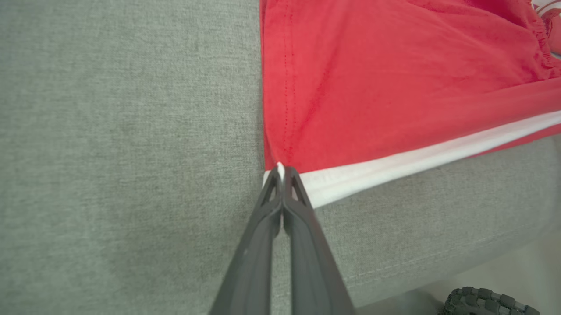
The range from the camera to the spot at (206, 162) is 0.100 m.
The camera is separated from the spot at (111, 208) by 0.086 m.
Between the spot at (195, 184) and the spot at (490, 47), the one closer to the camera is the spot at (195, 184).
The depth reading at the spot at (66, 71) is 0.094 m.
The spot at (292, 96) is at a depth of 0.121 m.
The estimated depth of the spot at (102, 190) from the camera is 0.087 m.
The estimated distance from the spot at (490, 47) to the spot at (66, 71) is 0.309 m.
